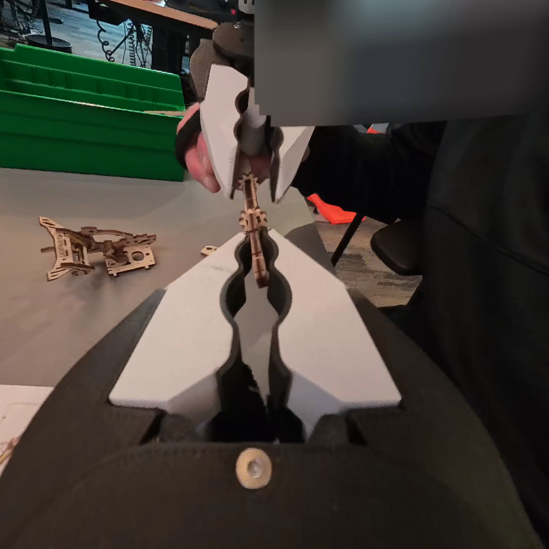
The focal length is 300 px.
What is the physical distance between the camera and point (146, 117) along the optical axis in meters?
0.364

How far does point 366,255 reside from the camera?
5.645ft

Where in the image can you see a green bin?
(64, 116)

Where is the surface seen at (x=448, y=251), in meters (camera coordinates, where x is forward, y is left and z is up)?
(0.275, -0.155, 0.022)

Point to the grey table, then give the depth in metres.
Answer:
(18, 322), 0.240 metres

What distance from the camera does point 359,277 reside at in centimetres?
155.9

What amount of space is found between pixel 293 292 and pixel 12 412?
231mm

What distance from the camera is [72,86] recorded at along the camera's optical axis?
47.0 centimetres

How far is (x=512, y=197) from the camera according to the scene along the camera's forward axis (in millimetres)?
233

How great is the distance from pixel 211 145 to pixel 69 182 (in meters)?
0.339

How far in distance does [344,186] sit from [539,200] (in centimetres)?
20.2

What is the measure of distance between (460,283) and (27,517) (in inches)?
11.38

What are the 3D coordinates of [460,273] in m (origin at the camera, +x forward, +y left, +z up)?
(0.261, -0.156, 0.002)

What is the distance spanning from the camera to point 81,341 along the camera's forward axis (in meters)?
0.245

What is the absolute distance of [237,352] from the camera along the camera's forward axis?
75mm

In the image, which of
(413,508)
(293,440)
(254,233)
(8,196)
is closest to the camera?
(413,508)

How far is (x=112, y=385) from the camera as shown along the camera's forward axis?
0.213 feet

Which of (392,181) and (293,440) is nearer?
(293,440)
